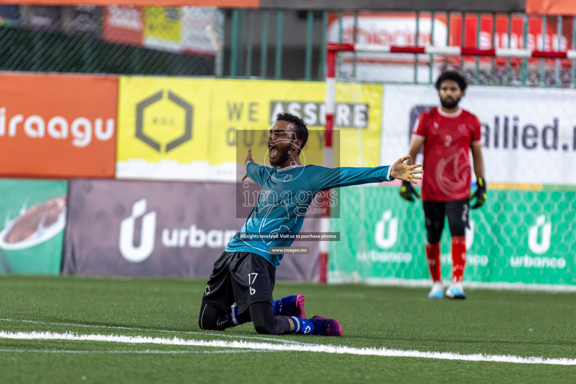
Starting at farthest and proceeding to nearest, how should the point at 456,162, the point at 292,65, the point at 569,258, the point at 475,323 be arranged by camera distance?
1. the point at 292,65
2. the point at 569,258
3. the point at 456,162
4. the point at 475,323

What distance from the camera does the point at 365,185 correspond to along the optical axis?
15.7 meters

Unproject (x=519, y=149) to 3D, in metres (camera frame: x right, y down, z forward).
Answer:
(2.30, -0.42, 15.46)

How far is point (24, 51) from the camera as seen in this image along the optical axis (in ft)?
59.9

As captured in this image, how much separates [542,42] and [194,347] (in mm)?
9773

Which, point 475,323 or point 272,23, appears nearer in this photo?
point 475,323

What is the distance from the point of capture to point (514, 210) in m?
15.4

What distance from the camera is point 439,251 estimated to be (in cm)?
1284

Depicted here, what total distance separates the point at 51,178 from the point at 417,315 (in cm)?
789

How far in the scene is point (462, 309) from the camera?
1057 centimetres

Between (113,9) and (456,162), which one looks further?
(113,9)

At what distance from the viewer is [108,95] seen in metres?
16.8

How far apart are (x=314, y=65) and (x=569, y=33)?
463cm

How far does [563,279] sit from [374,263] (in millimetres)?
1874

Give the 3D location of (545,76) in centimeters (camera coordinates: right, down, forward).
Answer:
(358, -161, 2158)

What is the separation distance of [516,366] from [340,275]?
32.5 ft

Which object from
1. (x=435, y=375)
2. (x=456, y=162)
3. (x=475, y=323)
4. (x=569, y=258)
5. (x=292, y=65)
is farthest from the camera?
(x=292, y=65)

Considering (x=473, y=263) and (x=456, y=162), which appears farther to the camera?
(x=473, y=263)

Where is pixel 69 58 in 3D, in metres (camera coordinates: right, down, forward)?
(-2.73, -1.67, 19.41)

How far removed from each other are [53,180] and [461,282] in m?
5.37

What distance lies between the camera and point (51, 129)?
16828mm

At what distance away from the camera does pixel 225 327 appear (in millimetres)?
7578

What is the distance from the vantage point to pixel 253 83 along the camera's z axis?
16516 mm
